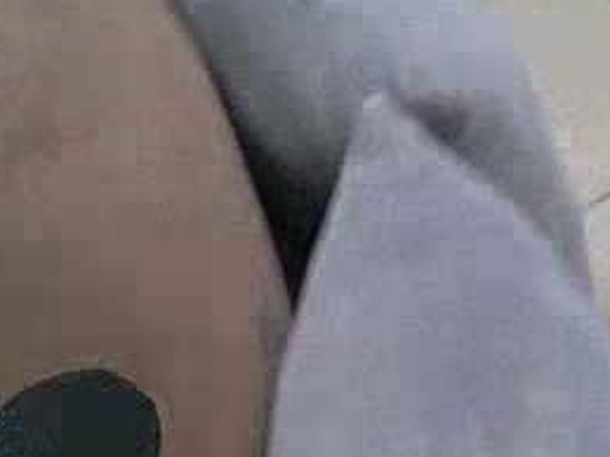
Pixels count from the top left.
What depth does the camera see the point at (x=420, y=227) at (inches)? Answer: 12.9 in
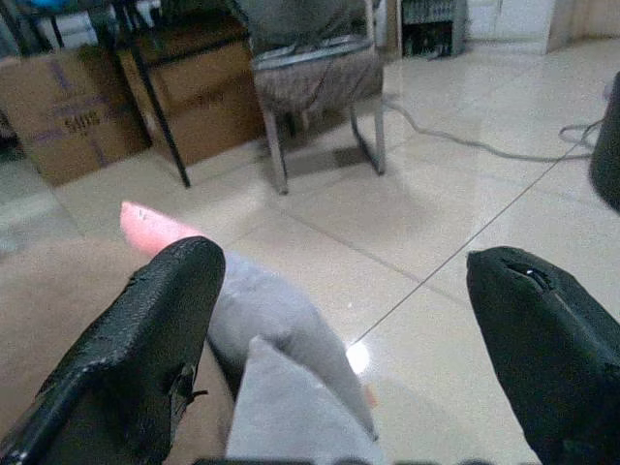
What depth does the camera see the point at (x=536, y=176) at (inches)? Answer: 49.4 in
